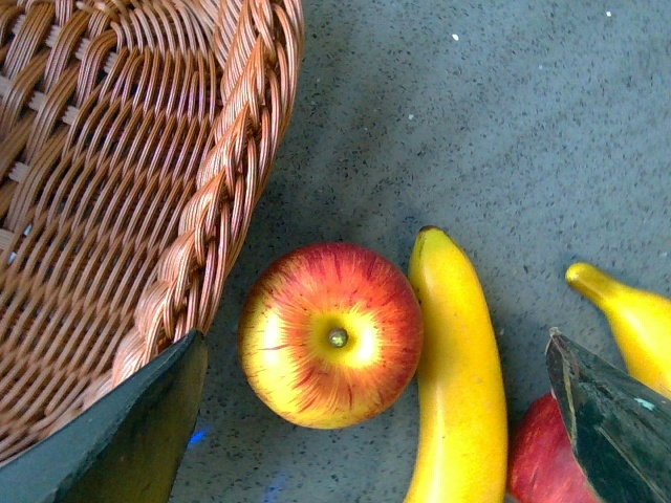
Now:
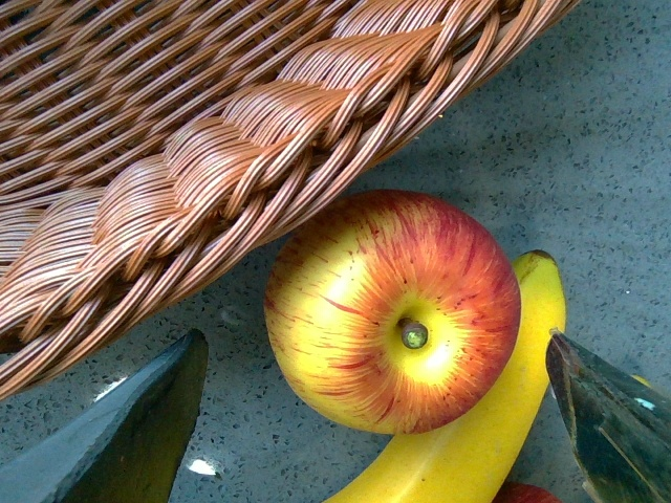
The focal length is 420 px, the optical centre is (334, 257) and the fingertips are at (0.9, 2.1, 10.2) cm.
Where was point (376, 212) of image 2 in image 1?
[268, 279]
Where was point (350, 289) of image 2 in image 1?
[274, 334]
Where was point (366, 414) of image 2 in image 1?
[338, 406]
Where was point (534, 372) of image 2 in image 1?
[466, 310]
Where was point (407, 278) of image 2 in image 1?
[305, 306]
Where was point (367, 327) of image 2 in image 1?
[298, 350]
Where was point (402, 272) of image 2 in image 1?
[299, 305]
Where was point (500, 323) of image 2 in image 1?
[386, 296]
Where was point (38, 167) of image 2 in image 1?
[64, 381]
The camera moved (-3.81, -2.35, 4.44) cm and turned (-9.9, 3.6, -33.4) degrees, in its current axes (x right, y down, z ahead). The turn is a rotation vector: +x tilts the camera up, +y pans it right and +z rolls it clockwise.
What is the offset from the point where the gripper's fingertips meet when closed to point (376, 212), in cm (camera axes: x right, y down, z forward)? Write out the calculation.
Match in image 1: (268, 279)
Lens distortion: small
Corrected for the turn = (268, 279) rotated by (9.9, -3.6, 33.4) degrees = (261, 161)
Parallax in x = 261 - 376 = -115 px
Pixels from centre = 261 - 334 = -73 px
Depth = (focal length · move right - pixels from centre · move ahead) / parallax = (420 · (-3.81) - (-73) · 4.44) / (-115) = (-1600.2 - (-324.12)) / (-115) = -1276.08 / (-115) = 11.1 cm
Right of the camera = (x - centre x) · depth / focal length = (376 - 334) · 11.1 / 420 = 1.1 cm
Down from the camera = (y - centre y) · depth / focal length = (212 - 257) · 11.1 / 420 = -1.2 cm
From the fingertips = (right, down, depth) - fingertips = (1.1, -1.2, 11.1) - (0.9, 2.1, 10.2) = (0.2, -3.3, 0.9) cm
Would closing now pinch that exact spot? no
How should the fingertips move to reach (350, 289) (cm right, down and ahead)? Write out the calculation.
Match in image 1: (274, 334)
Lens distortion: small
Corrected for the turn = (274, 334) rotated by (9.9, -3.6, 33.4) degrees = (237, 212)
Parallax in x = 237 - 350 = -113 px
Pixels from centre = 237 - 334 = -97 px
Depth = (focal length · move right - pixels from centre · move ahead) / parallax = (420 · (-3.81) - (-97) · 4.44) / (-113) = (-1600.2 - (-430.68)) / (-113) = -1169.52 / (-113) = 10.3 cm
Right of the camera = (x - centre x) · depth / focal length = (350 - 334) · 10.3 / 420 = 0.4 cm
Down from the camera = (y - centre y) · depth / focal length = (289 - 257) · 10.3 / 420 = 0.8 cm
From the fingertips = (right, down, depth) - fingertips = (0.4, 0.8, 10.3) - (0.9, 2.1, 10.2) = (-0.5, -1.3, 0.1) cm
Would closing now pinch that exact spot? maybe
